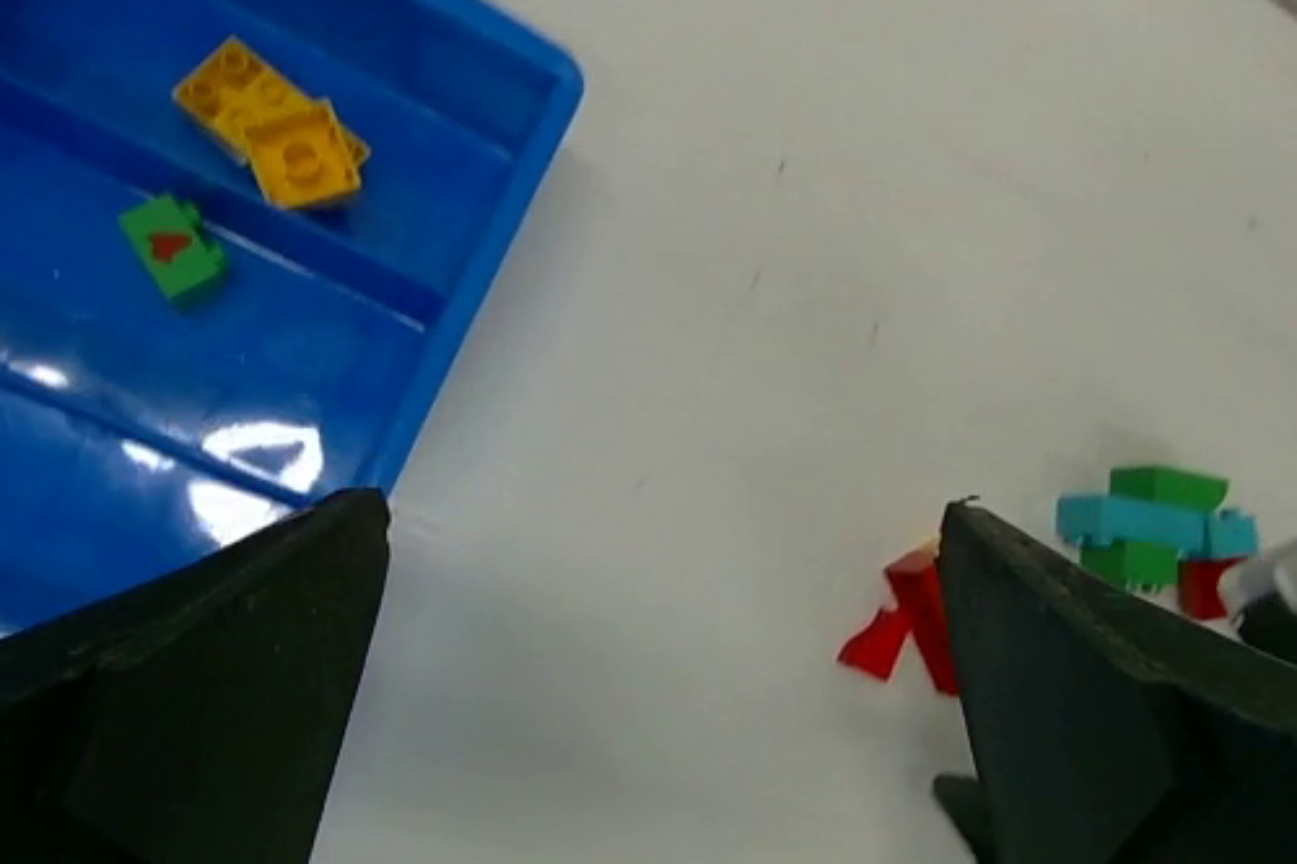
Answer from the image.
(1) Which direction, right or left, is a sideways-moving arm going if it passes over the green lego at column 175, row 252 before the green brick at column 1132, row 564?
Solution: Right
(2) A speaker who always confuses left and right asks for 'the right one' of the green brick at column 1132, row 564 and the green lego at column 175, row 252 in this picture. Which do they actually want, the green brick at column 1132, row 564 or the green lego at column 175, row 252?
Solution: The green lego
